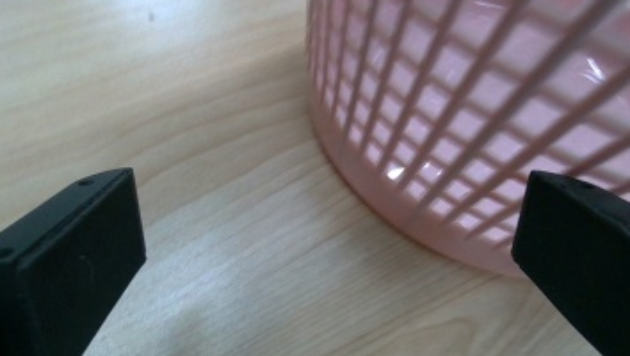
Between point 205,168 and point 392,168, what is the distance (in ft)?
0.266

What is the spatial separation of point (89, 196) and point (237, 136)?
4.40 inches

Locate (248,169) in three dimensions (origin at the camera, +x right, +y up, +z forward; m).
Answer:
(-0.030, 0.003, 0.171)

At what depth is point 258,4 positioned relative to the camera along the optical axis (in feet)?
0.746

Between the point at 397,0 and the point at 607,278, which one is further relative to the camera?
the point at 397,0

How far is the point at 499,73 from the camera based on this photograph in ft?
0.310

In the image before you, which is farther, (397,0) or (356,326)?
(356,326)

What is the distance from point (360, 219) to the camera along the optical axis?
166 mm

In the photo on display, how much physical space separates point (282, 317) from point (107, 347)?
0.061 metres

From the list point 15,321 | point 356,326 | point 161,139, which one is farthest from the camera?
point 161,139

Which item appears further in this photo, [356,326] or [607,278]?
[356,326]

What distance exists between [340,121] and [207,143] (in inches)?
2.53

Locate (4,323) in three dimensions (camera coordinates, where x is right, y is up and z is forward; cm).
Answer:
(-4.5, -2.1, 5.4)

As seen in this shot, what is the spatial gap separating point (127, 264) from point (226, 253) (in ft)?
0.237

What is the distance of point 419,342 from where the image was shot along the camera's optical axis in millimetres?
143

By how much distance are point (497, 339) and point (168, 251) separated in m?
0.131

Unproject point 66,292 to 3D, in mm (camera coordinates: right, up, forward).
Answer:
(-41, -19, 62)

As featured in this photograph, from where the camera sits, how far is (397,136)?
13.1cm

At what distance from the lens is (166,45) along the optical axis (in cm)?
20.1

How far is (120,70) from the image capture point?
0.622 ft

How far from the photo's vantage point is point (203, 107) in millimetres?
185

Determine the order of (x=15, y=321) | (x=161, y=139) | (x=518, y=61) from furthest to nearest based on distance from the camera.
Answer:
(x=161, y=139) → (x=518, y=61) → (x=15, y=321)

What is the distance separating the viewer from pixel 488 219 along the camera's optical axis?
0.428ft
